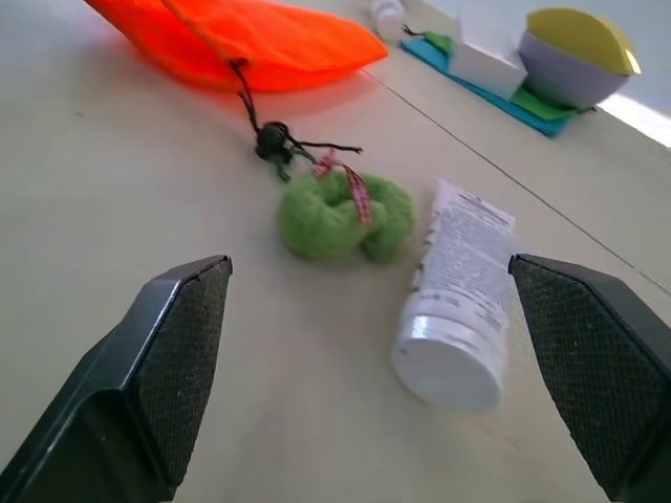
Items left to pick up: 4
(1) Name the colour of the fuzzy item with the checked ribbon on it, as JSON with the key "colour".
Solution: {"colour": "green"}
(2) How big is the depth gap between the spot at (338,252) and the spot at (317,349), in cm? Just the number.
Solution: 3.1
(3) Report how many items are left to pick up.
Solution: 4 items
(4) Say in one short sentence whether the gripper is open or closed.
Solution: The gripper is open.
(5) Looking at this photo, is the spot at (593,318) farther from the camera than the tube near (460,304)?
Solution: no
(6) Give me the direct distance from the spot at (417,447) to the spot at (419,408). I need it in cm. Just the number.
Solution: 1.5
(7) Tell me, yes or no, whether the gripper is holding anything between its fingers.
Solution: No, it isn't.
